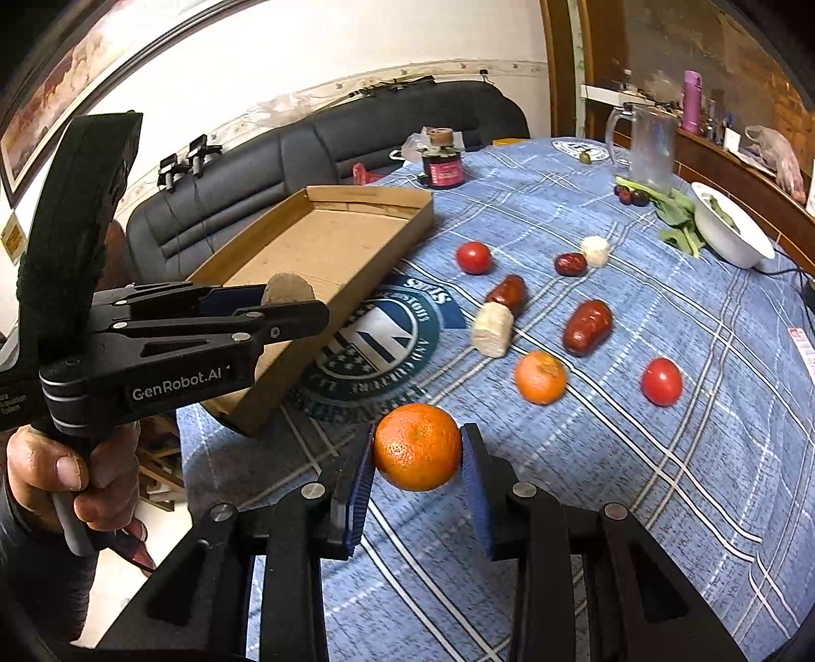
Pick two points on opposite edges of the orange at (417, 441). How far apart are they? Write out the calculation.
Real span: about 3.3 cm
Endpoints: (417, 403), (417, 491)
Apparent span = 491 - 403 = 88 px
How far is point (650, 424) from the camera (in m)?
0.16
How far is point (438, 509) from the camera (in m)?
0.15
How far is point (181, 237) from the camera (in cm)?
94.0
